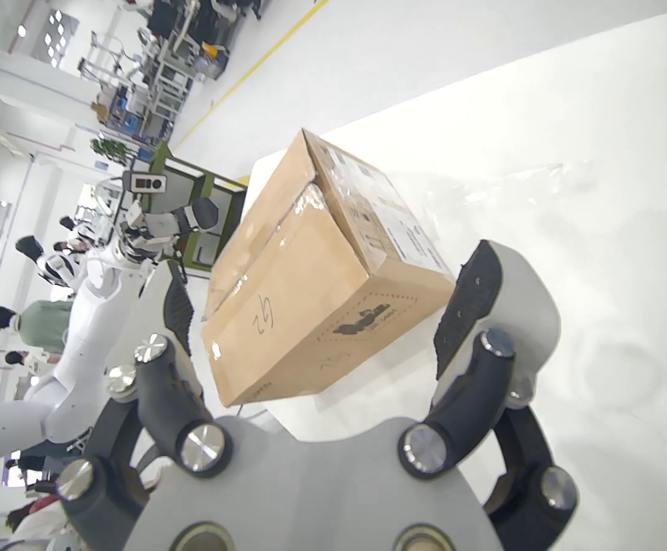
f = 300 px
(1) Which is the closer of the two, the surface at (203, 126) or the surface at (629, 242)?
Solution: the surface at (629, 242)
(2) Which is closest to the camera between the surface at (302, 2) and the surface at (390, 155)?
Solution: the surface at (390, 155)
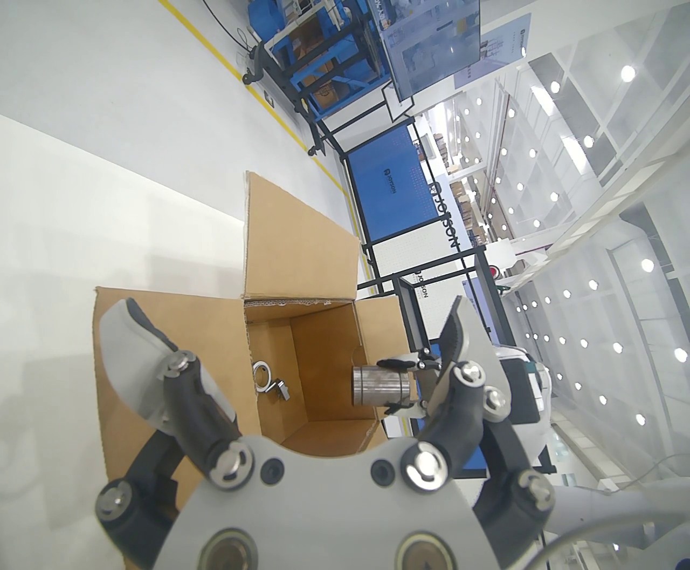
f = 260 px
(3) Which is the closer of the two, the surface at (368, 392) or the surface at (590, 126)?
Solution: the surface at (368, 392)
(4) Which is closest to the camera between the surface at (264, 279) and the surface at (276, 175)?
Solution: the surface at (264, 279)
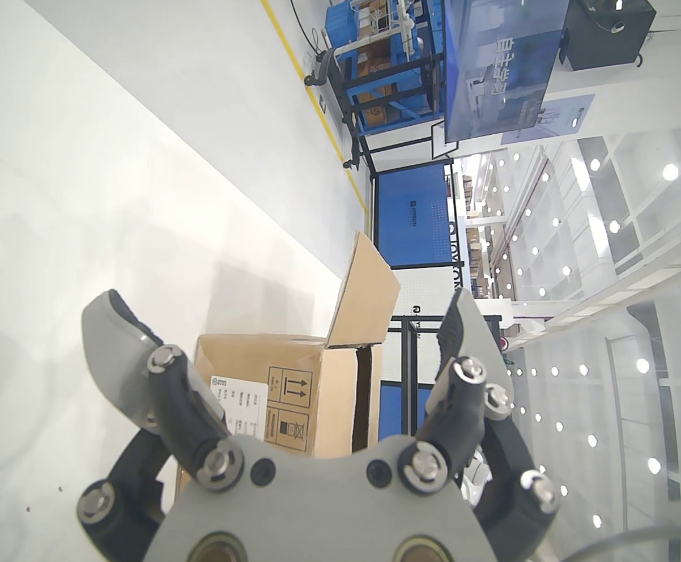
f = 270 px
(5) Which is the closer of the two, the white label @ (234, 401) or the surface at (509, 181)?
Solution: the white label @ (234, 401)
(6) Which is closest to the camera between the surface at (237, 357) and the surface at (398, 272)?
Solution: the surface at (237, 357)
